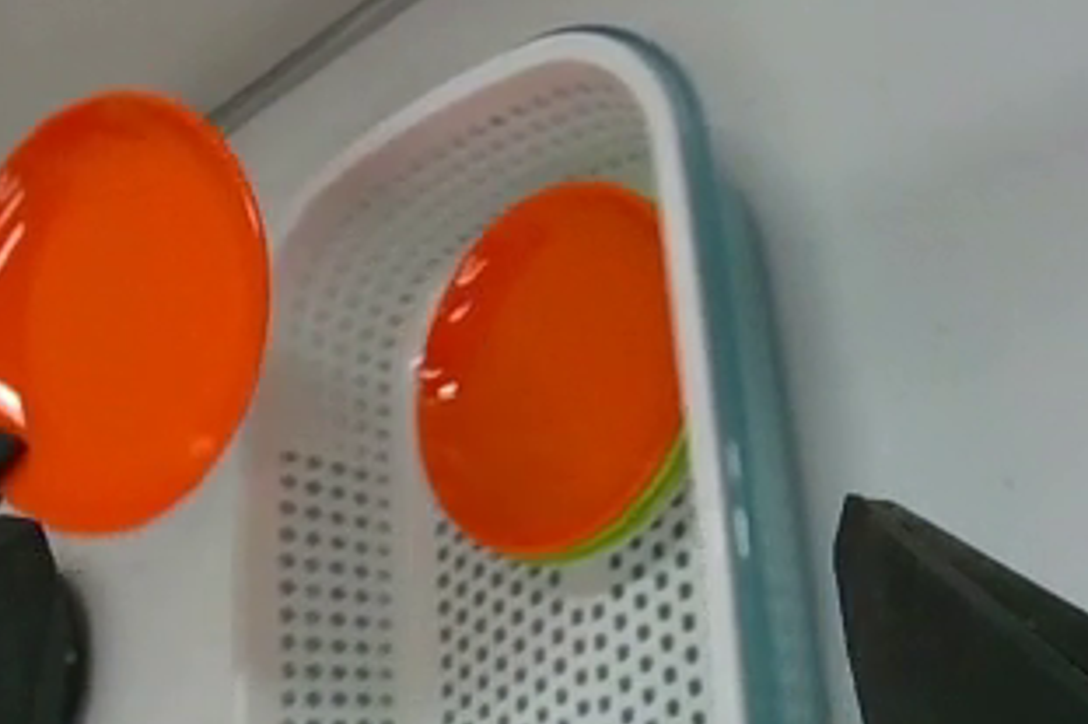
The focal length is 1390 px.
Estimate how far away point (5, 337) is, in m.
0.496
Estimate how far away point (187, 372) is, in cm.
44.7
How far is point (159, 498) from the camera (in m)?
0.442
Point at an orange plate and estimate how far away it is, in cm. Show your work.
Position in the image: (113, 281)
Opposite edges: (110, 96), (110, 529)
Span in pixels = 529 - 96 = 433 px
Physical span ~ 14.6 cm
Depth = focal length * physical span / span in pixels = 1390 * 14.6 / 433 = 46.9 cm
